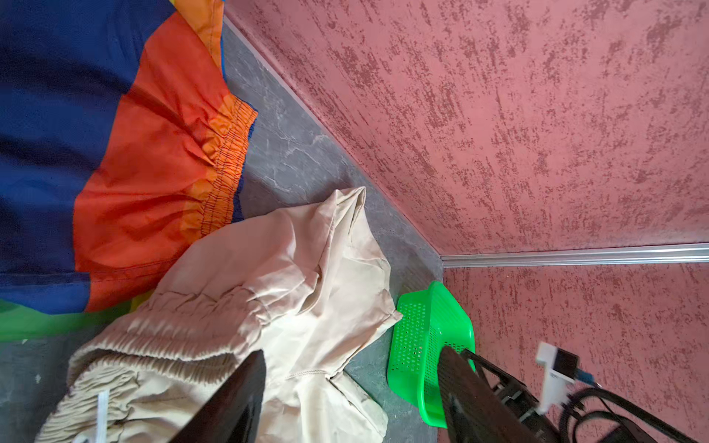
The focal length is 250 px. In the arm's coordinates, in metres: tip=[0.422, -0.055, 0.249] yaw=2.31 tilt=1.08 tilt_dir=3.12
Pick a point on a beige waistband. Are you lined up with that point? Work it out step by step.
Beige waistband: at (153, 337)
Spot straight below the gripper: (232, 336)
Error right in the picture ≈ -0.025 m
Error up in the picture ≈ -0.002 m
Picture right, in the arm's axes = (cos(yaw), sin(yaw)) = (cos(2.31), sin(2.31)) = (-0.674, 0.739)
Picture up, in the arm's axes = (-sin(yaw), cos(yaw)) = (-0.739, -0.674)
Move = error right · picture right + error up · picture up = -0.025 · (-0.674, 0.739) + (-0.002) · (-0.739, -0.674) = (0.018, -0.017) m
Goal = tip + move = (0.422, -0.055) + (0.018, -0.017) = (0.440, -0.072) m
Distance to move = √(0.018² + (-0.017)²) = 0.025 m
Lined up (within 0.02 m)? 0.025 ≥ 0.02, so no
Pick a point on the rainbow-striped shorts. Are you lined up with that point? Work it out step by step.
Rainbow-striped shorts: at (115, 153)
Spot straight below the gripper: (232, 336)
Error right in the picture ≈ -0.050 m
Error up in the picture ≈ 0.119 m
Picture right, in the arm's axes = (cos(yaw), sin(yaw)) = (cos(2.31), sin(2.31)) = (-0.674, 0.739)
Picture up, in the arm's axes = (-sin(yaw), cos(yaw)) = (-0.739, -0.674)
Move = error right · picture right + error up · picture up = -0.050 · (-0.674, 0.739) + 0.119 · (-0.739, -0.674) = (-0.054, -0.117) m
Goal = tip + move = (0.422, -0.055) + (-0.054, -0.117) = (0.368, -0.172) m
Distance to move = √((-0.054)² + (-0.117)²) = 0.129 m
Lined up (within 0.02 m)? 0.129 ≥ 0.02, so no
